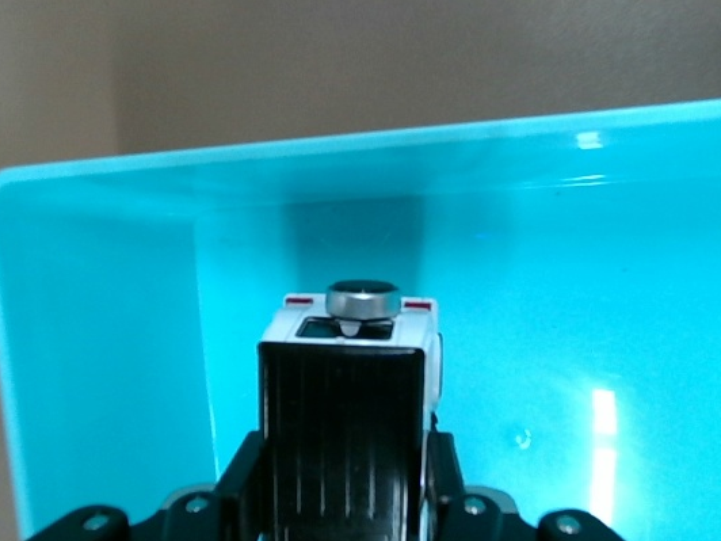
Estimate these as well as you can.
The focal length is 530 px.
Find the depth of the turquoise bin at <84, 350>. Roughly 19.2 centimeters.
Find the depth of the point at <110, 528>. Roughly 10.9 centimeters.
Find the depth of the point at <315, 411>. Roughly 13.8 centimeters.
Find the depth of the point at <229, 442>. Roughly 26.2 centimeters.
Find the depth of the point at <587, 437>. Roughly 22.2 centimeters.
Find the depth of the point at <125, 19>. Roughly 25.4 centimeters.
